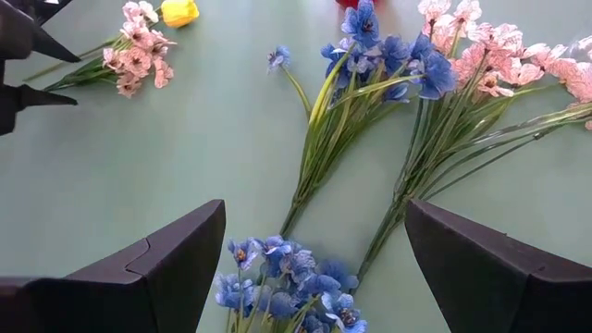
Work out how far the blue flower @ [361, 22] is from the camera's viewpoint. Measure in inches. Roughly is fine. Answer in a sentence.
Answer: The estimated depth of the blue flower @ [361, 22] from the camera is 8 in.
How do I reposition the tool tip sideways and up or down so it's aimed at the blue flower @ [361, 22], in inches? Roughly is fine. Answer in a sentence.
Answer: Lining the jaws up with the blue flower @ [361, 22] requires a translation of 1 in right and 3 in up.
